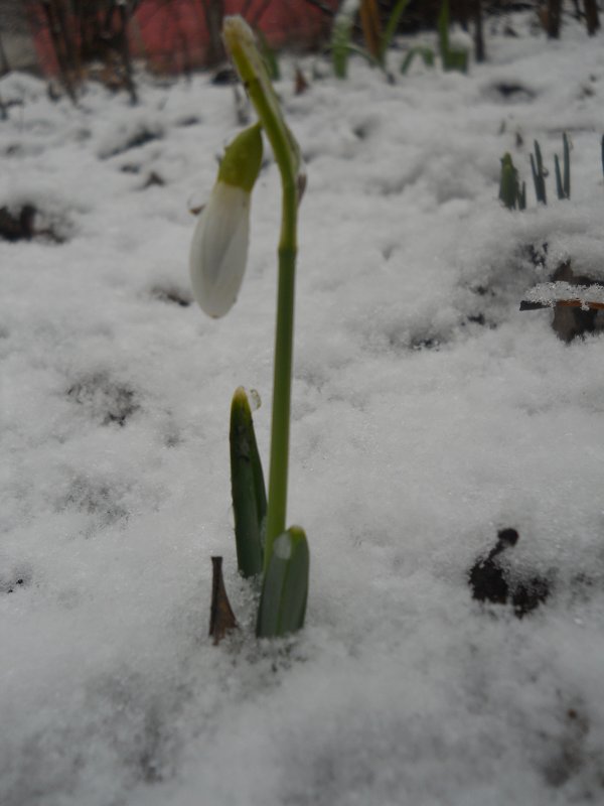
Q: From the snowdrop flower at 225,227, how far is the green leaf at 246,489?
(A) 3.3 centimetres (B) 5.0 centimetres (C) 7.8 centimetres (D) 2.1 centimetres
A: (B)
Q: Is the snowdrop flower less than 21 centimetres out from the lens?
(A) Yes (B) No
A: (A)
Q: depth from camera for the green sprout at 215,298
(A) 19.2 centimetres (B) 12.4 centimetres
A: (B)
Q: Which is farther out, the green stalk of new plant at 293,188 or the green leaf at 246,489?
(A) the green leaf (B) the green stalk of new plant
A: (A)
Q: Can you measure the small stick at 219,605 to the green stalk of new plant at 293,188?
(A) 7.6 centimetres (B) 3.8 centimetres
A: (A)
